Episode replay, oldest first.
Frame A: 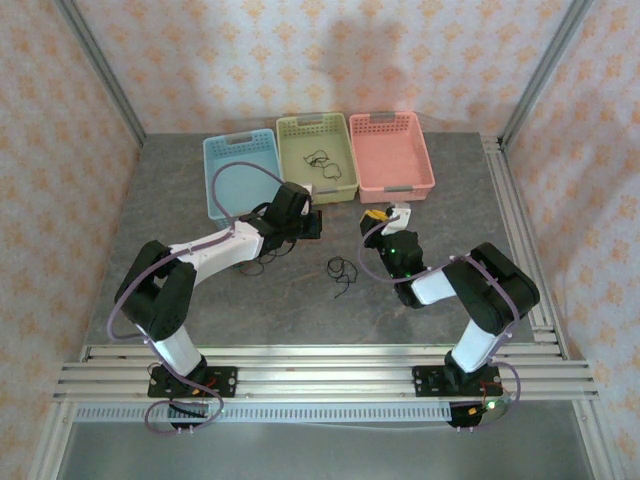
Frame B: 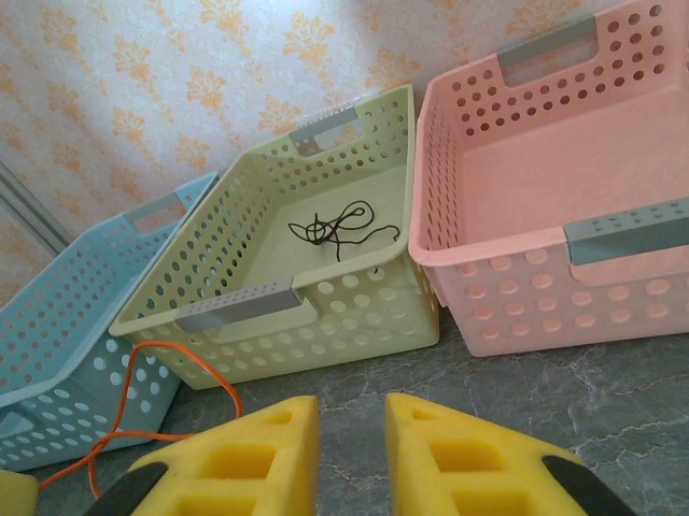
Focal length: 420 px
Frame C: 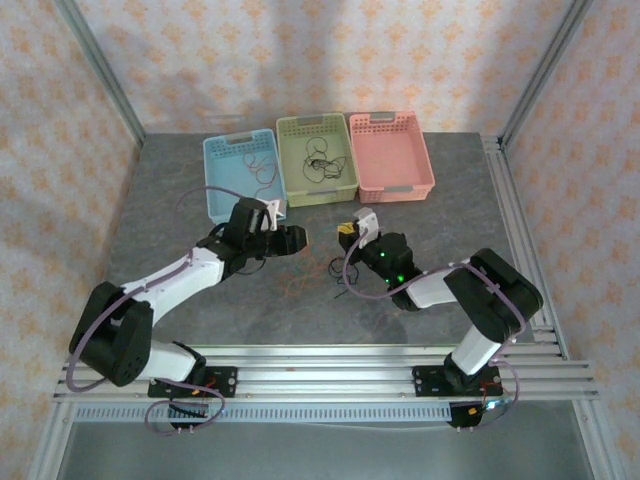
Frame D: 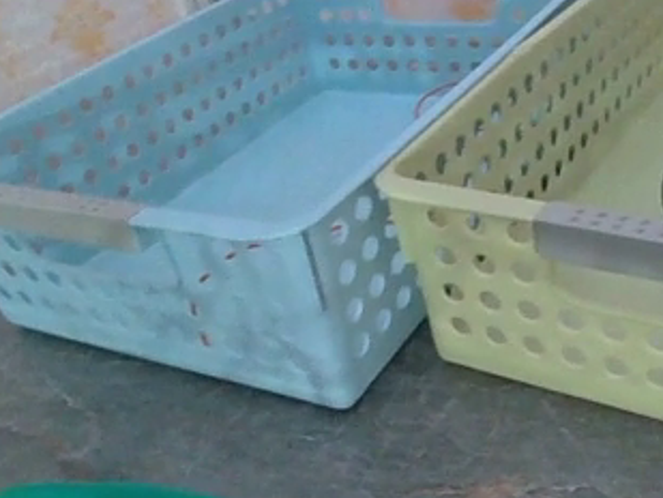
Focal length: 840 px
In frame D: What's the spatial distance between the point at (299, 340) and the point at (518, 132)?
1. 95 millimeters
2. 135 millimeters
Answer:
2.
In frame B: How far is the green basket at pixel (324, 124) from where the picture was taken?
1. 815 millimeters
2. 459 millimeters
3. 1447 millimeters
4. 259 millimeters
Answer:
2.
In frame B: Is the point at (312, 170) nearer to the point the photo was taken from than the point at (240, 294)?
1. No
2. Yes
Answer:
1.
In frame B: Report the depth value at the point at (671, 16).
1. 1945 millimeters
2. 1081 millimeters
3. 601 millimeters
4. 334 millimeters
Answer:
4.
